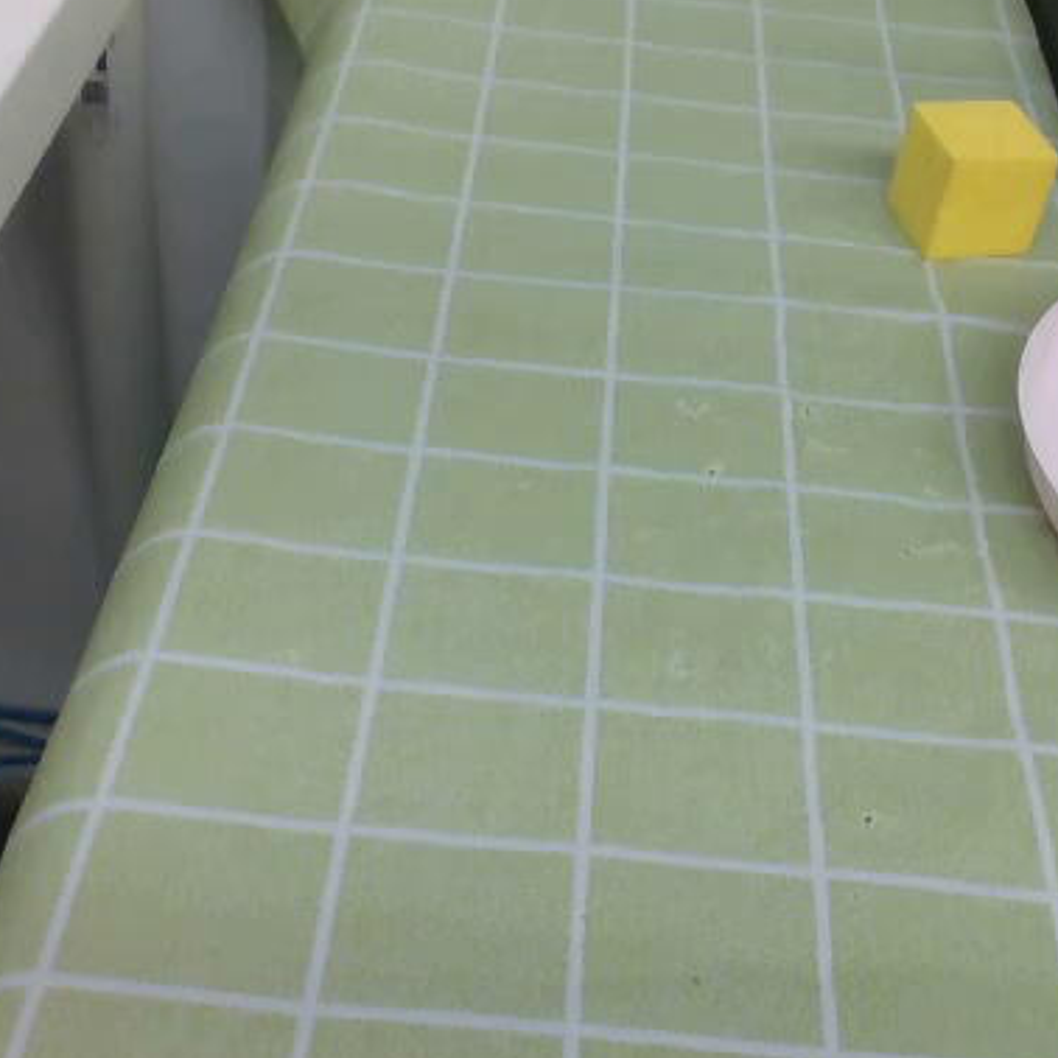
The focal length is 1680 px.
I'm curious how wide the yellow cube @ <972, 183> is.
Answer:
5.3 centimetres.
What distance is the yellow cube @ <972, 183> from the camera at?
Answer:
52.9 centimetres.
